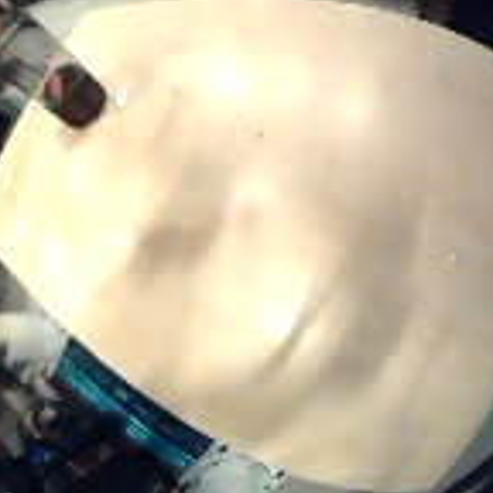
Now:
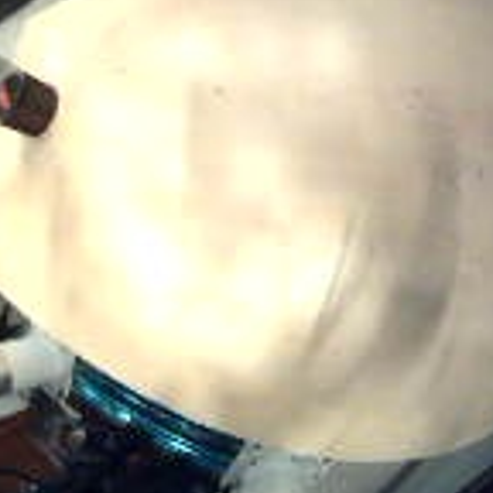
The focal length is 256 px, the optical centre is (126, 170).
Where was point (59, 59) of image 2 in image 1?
[113, 62]
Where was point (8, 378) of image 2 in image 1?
[3, 351]
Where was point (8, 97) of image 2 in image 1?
[60, 86]
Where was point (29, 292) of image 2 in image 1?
[37, 272]
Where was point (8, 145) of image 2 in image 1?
[47, 129]
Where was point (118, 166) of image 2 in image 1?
[154, 177]
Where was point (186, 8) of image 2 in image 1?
[245, 51]
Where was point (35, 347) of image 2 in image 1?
[32, 324]
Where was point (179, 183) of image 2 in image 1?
[208, 206]
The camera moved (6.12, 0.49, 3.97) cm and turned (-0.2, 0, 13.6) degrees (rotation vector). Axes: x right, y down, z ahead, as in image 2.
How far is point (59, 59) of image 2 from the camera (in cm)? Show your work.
Same point in image 1: (113, 62)
Lens distortion: too large to triangulate
Estimated depth: about 54.8 cm
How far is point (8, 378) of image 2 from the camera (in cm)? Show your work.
Same point in image 1: (3, 351)
Lens distortion: too large to triangulate
Estimated depth: about 32.5 cm
